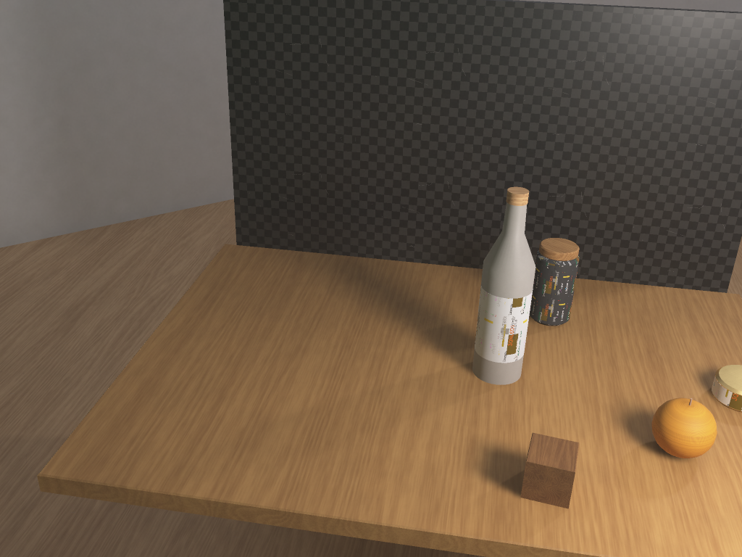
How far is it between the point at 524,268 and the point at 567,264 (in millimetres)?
214

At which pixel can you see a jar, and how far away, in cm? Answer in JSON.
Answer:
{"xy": [554, 281], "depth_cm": 132.3}

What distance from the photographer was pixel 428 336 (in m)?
1.324

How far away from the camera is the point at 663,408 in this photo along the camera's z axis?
3.459ft

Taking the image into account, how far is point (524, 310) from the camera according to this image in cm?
115.3

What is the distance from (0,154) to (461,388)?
7.616 ft

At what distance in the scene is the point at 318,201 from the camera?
5.473 feet

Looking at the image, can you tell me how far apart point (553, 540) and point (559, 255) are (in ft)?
1.717

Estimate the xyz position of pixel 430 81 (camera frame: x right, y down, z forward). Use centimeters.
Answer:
(11.5, -37.9, 151.6)

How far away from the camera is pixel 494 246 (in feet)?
3.732

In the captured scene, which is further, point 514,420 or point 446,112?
point 446,112

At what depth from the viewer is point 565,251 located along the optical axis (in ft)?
4.294

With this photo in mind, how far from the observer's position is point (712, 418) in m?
1.036

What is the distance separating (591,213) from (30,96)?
2.166 meters

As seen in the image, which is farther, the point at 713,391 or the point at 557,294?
the point at 557,294

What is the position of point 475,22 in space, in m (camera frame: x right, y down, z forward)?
(0.193, -0.472, 1.455)

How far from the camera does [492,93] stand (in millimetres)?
1507

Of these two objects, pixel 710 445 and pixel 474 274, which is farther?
pixel 474 274
